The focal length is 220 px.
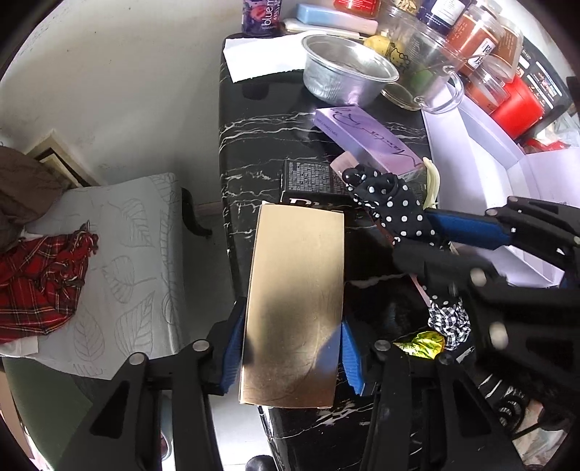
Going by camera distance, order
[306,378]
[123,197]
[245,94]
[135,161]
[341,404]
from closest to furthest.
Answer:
[306,378] < [341,404] < [245,94] < [123,197] < [135,161]

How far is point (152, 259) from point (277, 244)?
0.40m

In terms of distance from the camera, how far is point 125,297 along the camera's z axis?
1.174ft

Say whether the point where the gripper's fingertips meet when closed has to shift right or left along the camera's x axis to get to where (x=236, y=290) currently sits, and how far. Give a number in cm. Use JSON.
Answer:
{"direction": "left", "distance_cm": 3.3}

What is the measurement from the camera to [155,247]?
400 millimetres

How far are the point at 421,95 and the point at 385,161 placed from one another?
14.5cm

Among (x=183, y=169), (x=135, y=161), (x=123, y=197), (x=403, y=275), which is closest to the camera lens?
(x=403, y=275)

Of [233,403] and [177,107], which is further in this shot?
[233,403]

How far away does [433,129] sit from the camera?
0.624 ft

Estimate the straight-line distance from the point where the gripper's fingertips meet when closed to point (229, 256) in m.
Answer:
0.05

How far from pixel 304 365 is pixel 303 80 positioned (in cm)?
25.6

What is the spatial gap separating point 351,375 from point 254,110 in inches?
8.11

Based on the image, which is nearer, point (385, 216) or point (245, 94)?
point (385, 216)

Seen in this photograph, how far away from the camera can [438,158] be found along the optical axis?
18.1 cm

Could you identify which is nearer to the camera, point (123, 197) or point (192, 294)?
point (123, 197)

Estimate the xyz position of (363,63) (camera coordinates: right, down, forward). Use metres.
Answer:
(0.082, -0.201, 0.174)

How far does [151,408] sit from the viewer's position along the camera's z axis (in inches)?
1.92

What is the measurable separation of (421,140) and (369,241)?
0.15 metres

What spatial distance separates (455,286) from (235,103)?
0.21m

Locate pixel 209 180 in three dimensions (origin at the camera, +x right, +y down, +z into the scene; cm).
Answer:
(-25.2, -20.3, 65.4)

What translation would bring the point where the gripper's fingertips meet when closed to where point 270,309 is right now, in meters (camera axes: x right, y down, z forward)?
(-0.008, -0.006, -0.034)

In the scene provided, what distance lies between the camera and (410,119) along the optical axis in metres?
0.21

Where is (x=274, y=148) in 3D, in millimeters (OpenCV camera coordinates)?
(-12, -77, 164)

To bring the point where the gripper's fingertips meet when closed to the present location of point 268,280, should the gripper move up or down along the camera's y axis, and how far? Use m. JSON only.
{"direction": "up", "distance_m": 0.018}

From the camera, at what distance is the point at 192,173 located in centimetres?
58.7

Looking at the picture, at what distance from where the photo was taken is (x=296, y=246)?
10.7cm

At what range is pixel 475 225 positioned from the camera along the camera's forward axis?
0.09 m
